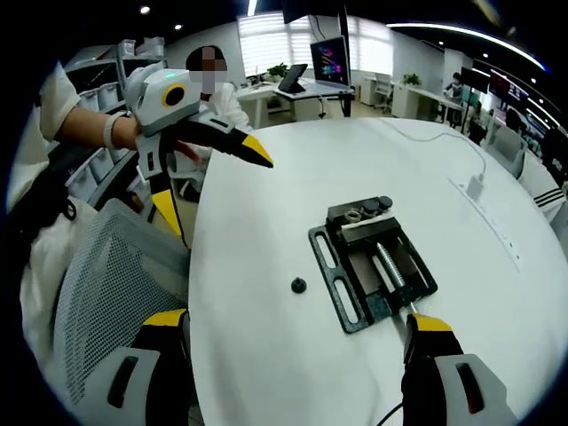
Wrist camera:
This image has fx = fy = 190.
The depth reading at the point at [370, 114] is 310.6 centimetres.
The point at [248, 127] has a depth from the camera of 76.9 centimetres.
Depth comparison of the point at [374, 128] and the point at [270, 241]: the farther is the point at [374, 128].
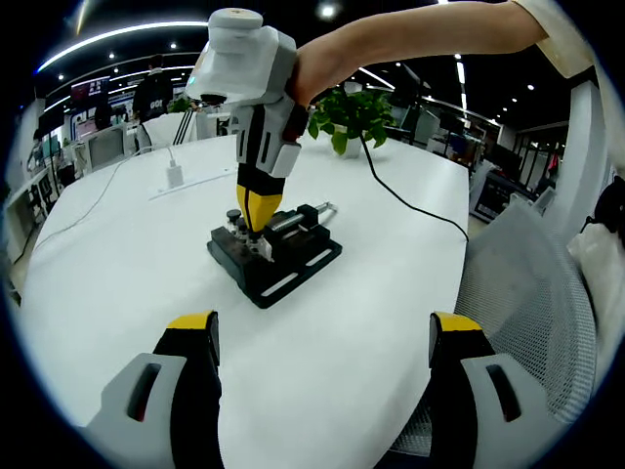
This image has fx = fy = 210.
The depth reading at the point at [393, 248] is 32.8 centimetres.
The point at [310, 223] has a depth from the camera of 30.4 centimetres.
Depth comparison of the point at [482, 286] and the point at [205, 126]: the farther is the point at [205, 126].
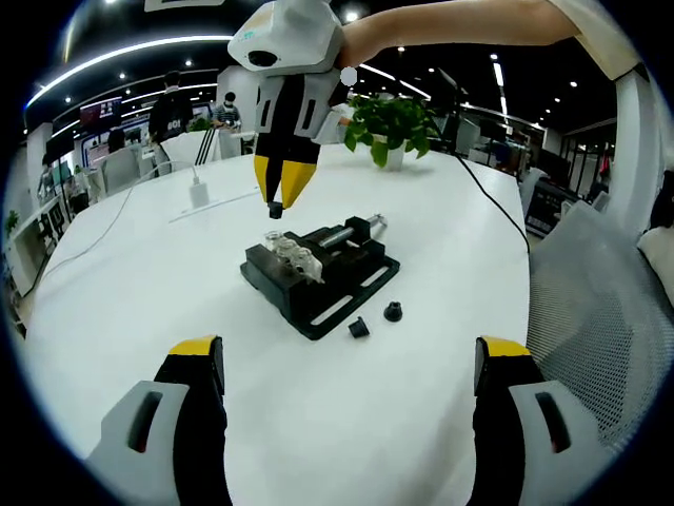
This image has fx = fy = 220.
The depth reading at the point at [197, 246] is 28.8 centimetres.
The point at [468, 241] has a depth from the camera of 35.7 centimetres.
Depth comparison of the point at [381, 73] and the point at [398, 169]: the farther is the point at [381, 73].
